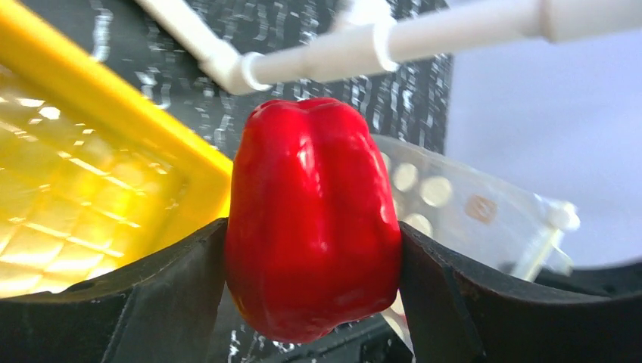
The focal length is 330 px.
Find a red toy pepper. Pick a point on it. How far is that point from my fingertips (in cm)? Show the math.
Where the fingertips would meet: pixel (309, 223), depth ≈ 14.9 cm
Red toy pepper: pixel (312, 220), depth ≈ 10.8 cm
Forward = object depth − fingertip depth = 10.8 − 14.9 = -4.1 cm
Right of the fingertips ≈ 0.1 cm
Down from the fingertips ≈ -0.6 cm
Straight-line distance = √(forward² + right² + down²) = √((-4.1)² + 0.1² + (-0.6)²) = 4.1 cm
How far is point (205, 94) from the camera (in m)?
0.30
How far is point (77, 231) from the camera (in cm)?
23.1
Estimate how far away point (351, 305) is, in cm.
11.4
